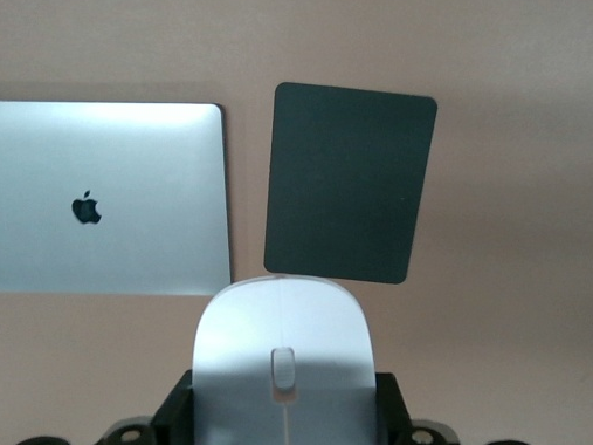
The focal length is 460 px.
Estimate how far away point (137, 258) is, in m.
0.504
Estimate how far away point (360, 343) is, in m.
0.144
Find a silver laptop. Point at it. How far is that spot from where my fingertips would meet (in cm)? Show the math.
Where the fingertips would meet: pixel (288, 407), depth ≈ 16.4 cm
Silver laptop: pixel (70, 196), depth ≈ 47.8 cm
Ahead = object depth − fingertip depth = 47.8 − 16.4 = 31.4 cm
Right of the fingertips ≈ -25.1 cm
Down from the fingertips ≈ -10.4 cm
Distance = √(ahead² + right² + down²) = √(31.4² + (-25.1)² + (-10.4)²) = 41.5 cm
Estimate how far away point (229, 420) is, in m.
0.140
